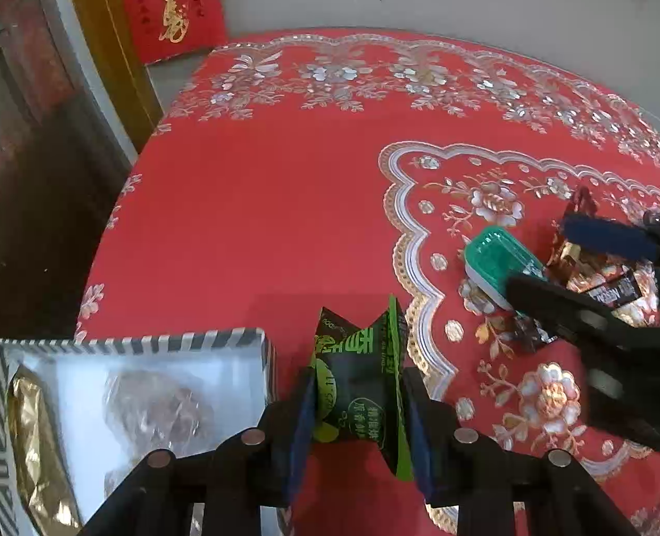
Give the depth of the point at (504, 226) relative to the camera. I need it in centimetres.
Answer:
20.3 centimetres
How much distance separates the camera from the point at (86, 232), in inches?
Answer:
16.0 inches
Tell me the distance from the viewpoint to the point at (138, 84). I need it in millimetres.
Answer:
421 millimetres
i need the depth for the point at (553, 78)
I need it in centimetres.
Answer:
35.9 centimetres
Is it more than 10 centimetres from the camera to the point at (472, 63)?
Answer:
Yep
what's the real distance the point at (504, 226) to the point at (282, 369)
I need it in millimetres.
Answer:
177 millimetres
